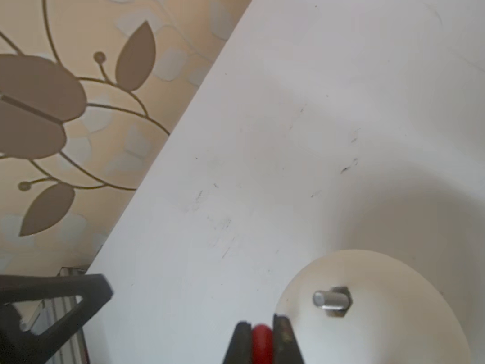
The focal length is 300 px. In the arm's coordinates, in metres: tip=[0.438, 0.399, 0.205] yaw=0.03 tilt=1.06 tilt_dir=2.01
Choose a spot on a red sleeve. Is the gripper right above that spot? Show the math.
Red sleeve: at (261, 362)
Where the gripper would land: (351, 336)
Gap right in the picture ≈ 0.013 m (as if seen from straight overhead; perspective puts the point's pixel left of the landing spot)
Gap up in the picture ≈ -0.004 m
Picture right, in the arm's axes = (cos(yaw), sin(yaw)) = (cos(0.03), sin(0.03)) = (1.000, 0.030)
Picture up, in the arm's axes = (-sin(yaw), cos(yaw)) = (-0.030, 1.000)
Move = gap right * picture right + gap up * picture up = 0.013 * (1.000, 0.030) + (-0.004) * (-0.030, 1.000) = (0.013, -0.004) m
Target = tip + move = (0.438, 0.399) + (0.013, -0.004) = (0.451, 0.395) m
Length of the move = sqrt(0.013^2 + (-0.004)^2) = 0.014 m
Lined up (within 0.02 m)? 0.014 < 0.02, so yes
